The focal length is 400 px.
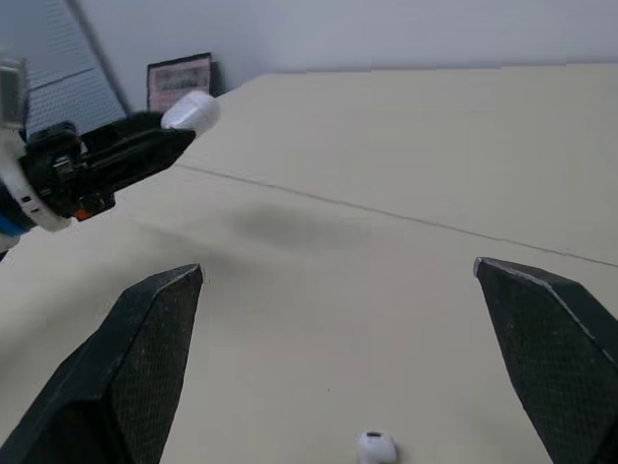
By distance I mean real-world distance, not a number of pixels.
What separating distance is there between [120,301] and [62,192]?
226mm

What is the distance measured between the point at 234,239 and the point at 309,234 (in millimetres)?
71

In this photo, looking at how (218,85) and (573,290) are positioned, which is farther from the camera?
(218,85)

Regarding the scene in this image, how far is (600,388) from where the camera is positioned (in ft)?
0.197

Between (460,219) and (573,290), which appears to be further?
(460,219)

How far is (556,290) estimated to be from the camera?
0.073 metres

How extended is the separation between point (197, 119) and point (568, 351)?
0.887 feet

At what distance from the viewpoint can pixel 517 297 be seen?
8.4 centimetres

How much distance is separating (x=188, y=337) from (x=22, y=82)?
22.7 cm

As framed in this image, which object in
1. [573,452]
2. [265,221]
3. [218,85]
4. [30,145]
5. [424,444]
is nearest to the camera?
[573,452]

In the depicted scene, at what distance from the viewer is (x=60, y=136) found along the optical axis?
0.254 m

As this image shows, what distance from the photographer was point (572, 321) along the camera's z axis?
6.6 centimetres

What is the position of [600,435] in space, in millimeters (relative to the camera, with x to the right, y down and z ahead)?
(45, 31, 60)

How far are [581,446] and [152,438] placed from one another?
0.238 ft

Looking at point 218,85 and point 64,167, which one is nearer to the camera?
point 64,167

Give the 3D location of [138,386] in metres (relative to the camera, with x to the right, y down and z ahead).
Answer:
(-0.028, 0.025, 0.065)

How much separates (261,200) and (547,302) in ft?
1.183

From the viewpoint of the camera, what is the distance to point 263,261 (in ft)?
1.085

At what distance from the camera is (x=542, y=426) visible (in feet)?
0.248

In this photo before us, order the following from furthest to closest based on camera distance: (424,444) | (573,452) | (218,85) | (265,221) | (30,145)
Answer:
(218,85) → (265,221) → (30,145) → (424,444) → (573,452)

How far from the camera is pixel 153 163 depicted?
27.7 cm

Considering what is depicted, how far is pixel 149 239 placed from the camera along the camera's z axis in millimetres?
400

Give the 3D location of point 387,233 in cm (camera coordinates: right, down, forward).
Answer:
(6.4, 0.1, 32.5)
